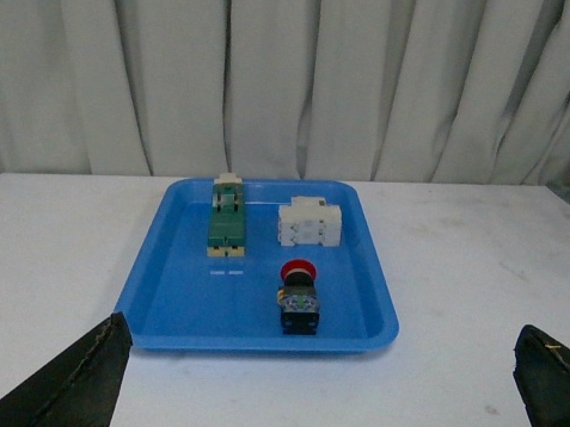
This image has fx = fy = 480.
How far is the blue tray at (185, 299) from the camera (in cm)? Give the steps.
True size ≈ 26.1 cm
Edges: (134, 264), (381, 267)
Apparent size = √((381 − 134)² + (267 − 264)²) = 247 px
Distance = focal length × true size / apparent size = 480 × 26.1 / 247 = 50.7 cm
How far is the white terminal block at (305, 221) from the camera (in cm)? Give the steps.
True size ≈ 7.6 cm
Edges: (279, 221), (341, 221)
Apparent size = 341 − 279 = 62 px
Distance = focal length × true size / apparent size = 480 × 7.6 / 62 = 58.8 cm
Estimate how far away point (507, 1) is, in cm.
58.7
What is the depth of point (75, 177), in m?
0.76
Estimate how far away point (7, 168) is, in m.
0.75
